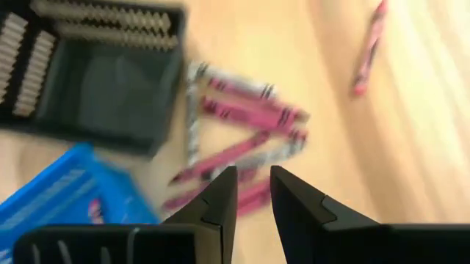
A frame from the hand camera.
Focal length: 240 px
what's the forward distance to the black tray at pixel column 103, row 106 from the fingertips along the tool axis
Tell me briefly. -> It's 116 millimetres.
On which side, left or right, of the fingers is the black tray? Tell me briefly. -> Left!
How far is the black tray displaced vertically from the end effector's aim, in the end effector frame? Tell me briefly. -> 3 millimetres up.
